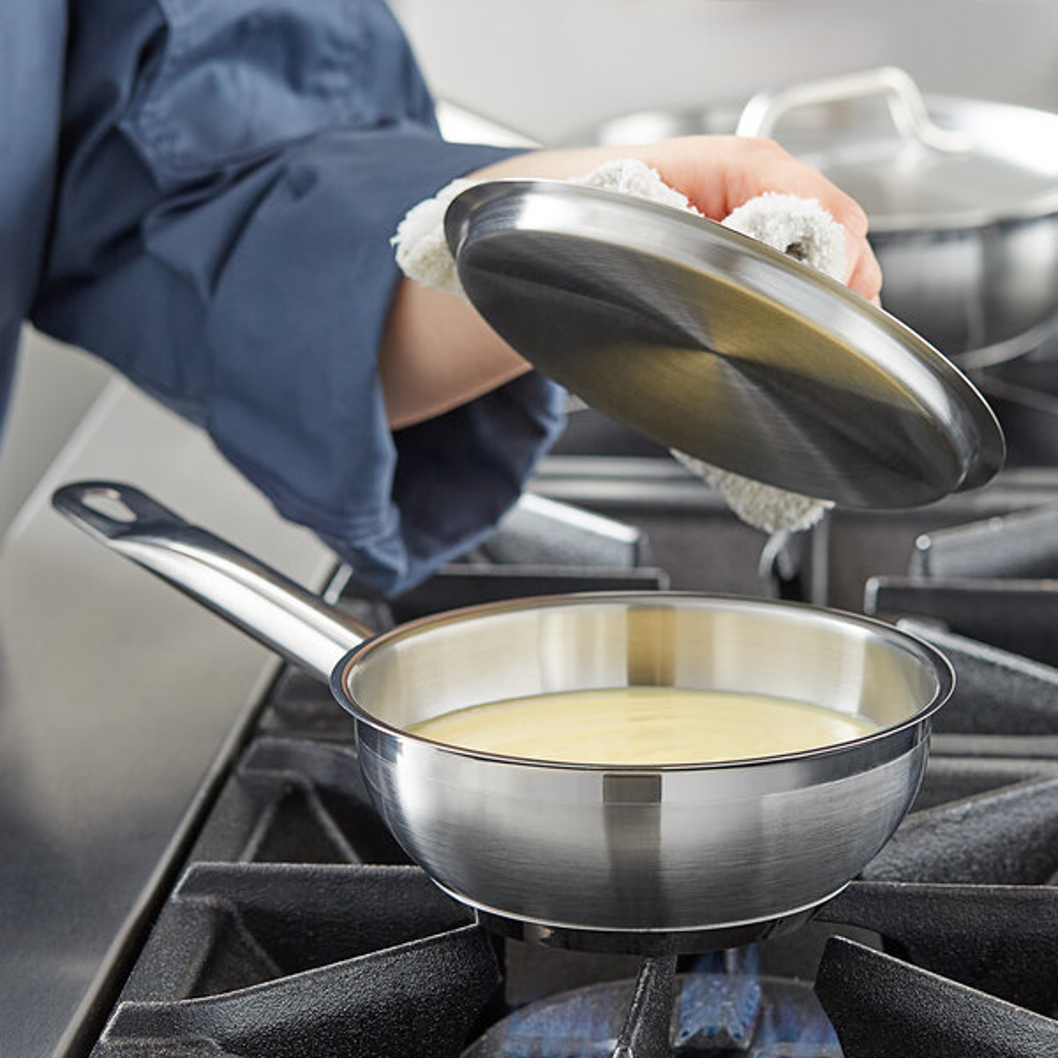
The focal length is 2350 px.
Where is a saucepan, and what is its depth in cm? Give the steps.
Location: (591, 813)
Edge pixels: (55, 503), (894, 827)
Apparent size = sqrt((894 - 55)^2 + (827 - 503)^2) = 899 px
True size: about 26.0 cm
Depth = focal length * true size / apparent size = 2350 * 26.0 / 899 = 68.0 cm
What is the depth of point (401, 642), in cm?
77.9
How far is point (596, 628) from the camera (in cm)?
82.1
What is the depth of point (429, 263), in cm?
77.0
